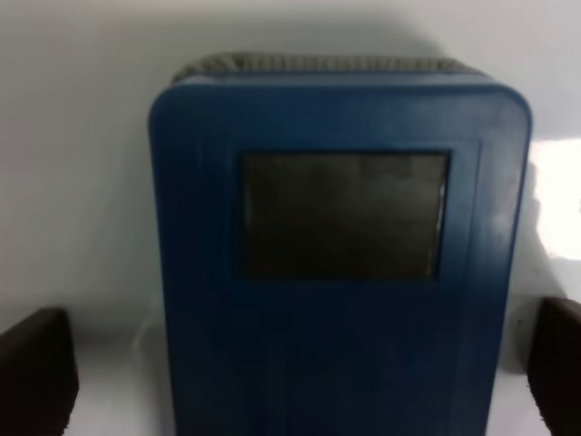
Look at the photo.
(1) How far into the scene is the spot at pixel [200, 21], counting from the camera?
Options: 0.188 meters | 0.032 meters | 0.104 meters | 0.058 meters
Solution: 0.104 meters
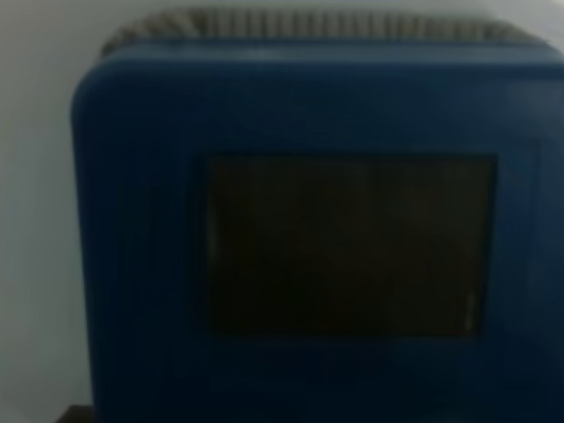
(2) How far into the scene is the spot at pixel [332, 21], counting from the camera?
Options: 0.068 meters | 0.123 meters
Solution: 0.123 meters
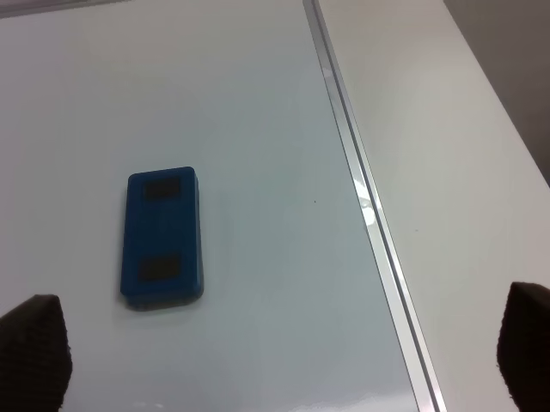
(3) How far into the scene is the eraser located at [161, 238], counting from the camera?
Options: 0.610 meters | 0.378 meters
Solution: 0.378 meters
